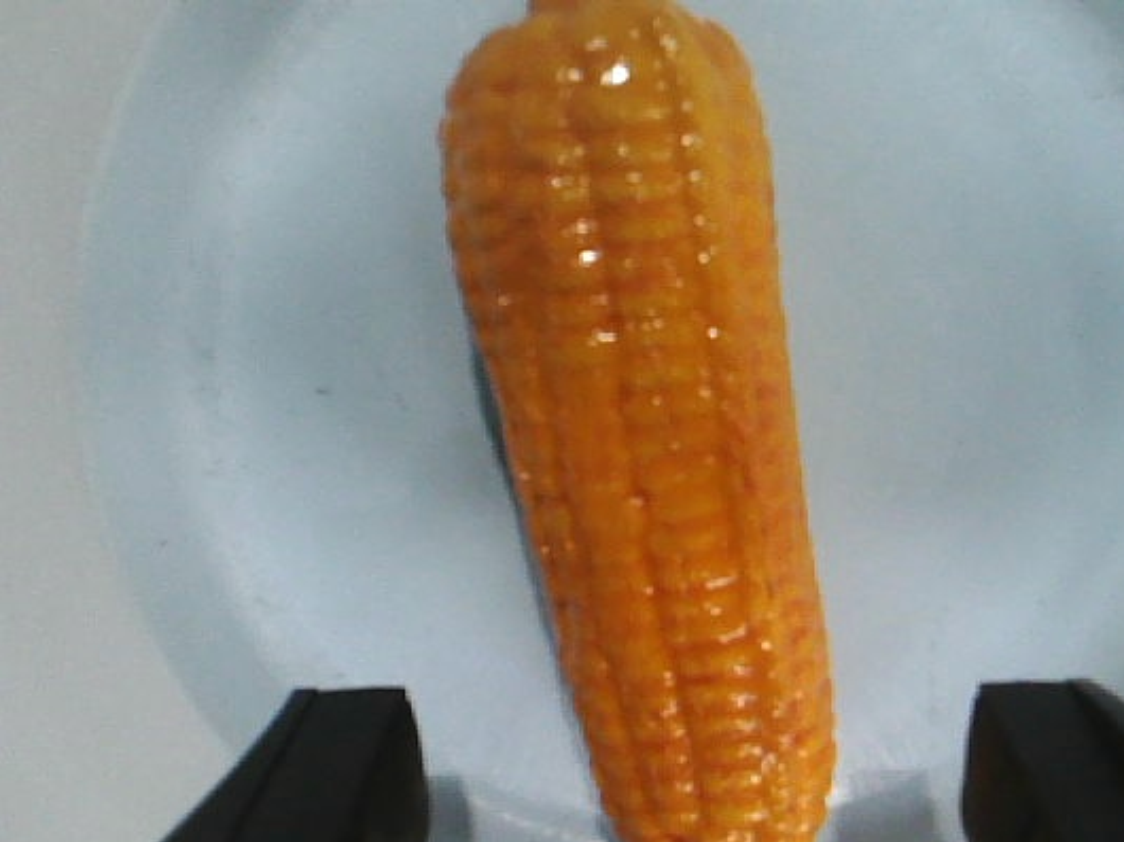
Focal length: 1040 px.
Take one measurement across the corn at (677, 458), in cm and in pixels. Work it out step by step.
Physical size ≈ 3.8 cm
Opposite edges: (513, 478), (795, 444)
Size in the image = √((795 − 513)² + (478 − 444)²) = 284 px
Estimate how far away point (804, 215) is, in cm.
16.8
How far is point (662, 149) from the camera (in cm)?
12.2
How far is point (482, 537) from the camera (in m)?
0.179
